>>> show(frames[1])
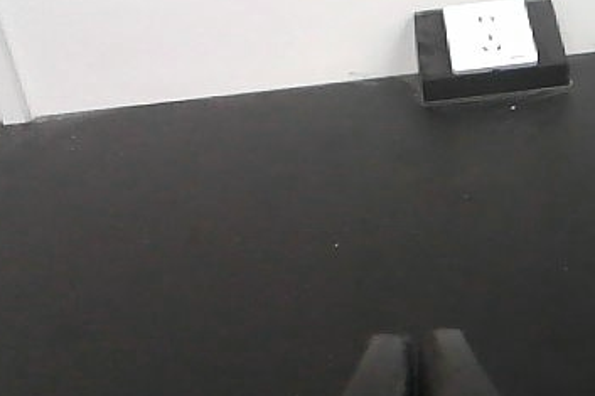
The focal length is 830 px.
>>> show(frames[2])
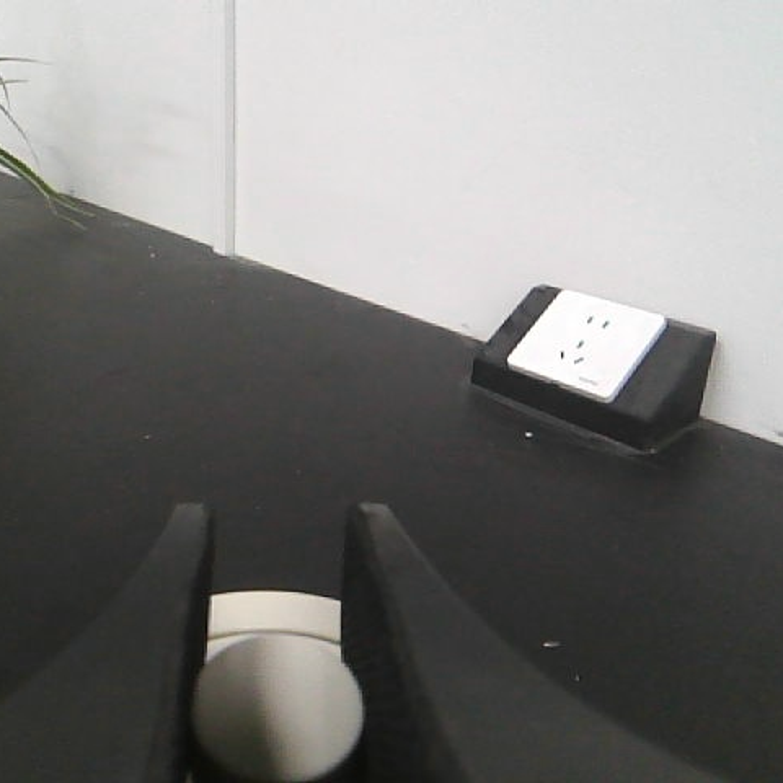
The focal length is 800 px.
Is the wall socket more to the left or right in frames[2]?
right

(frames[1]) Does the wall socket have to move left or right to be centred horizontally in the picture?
left

